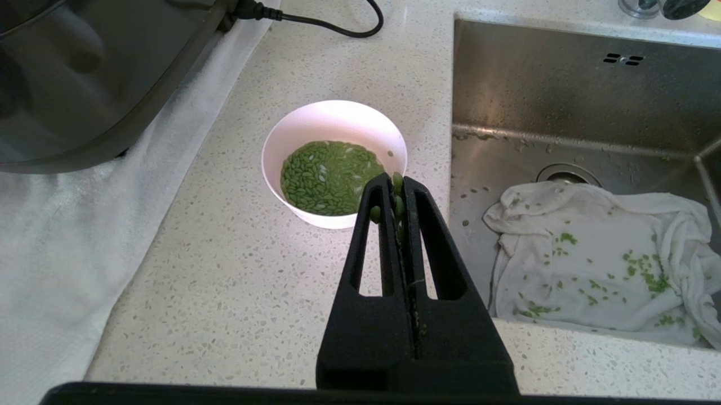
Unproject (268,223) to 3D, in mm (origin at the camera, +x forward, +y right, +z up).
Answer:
(315, -79, -17)

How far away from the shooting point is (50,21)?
0.207m

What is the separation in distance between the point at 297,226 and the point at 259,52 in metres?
0.231

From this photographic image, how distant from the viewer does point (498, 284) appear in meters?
0.500

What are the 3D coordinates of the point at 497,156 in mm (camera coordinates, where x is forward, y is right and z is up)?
(607, 227, 78)

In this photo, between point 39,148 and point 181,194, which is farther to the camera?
point 181,194

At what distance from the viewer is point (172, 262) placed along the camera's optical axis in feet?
0.978

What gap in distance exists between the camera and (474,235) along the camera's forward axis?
539 millimetres

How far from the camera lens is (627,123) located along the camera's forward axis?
22.85 inches

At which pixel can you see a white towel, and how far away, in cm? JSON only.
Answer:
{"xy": [68, 236], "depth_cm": 29.7}

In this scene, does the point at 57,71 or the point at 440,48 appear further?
the point at 440,48

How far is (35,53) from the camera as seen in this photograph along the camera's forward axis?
209 millimetres

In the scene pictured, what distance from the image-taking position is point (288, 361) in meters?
0.263

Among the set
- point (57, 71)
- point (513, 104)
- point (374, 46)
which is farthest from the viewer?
point (513, 104)

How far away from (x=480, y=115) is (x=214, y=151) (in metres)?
0.434

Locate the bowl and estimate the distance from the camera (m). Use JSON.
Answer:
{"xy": [332, 121], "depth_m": 0.339}

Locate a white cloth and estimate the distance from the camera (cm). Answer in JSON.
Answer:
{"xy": [596, 259], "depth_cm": 51.5}

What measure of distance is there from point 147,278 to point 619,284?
571mm

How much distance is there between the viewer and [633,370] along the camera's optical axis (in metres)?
0.259

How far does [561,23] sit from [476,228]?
0.295 metres
